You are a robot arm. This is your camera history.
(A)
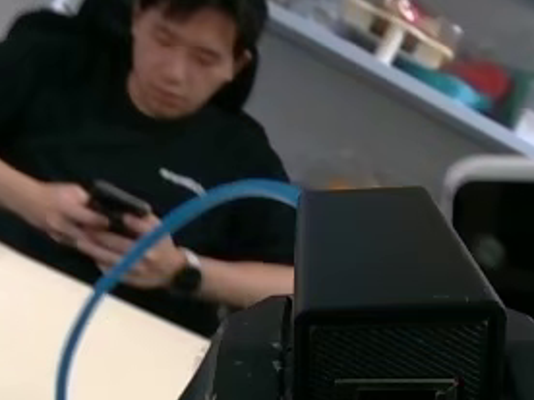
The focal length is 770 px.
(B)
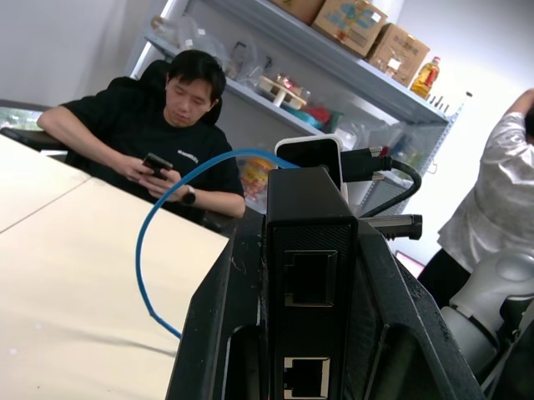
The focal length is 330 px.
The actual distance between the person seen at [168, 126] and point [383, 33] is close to 1.084 metres.
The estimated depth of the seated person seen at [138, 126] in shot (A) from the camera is 1.161 metres.
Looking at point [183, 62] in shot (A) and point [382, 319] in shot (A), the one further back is point [183, 62] in shot (A).
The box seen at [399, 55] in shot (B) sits 1.520 metres from the camera.
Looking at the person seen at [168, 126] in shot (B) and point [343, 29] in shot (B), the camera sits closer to the person seen at [168, 126] in shot (B).
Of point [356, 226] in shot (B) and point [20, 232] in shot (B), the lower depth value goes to point [356, 226] in shot (B).
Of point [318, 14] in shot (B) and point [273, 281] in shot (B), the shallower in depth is point [273, 281] in shot (B).
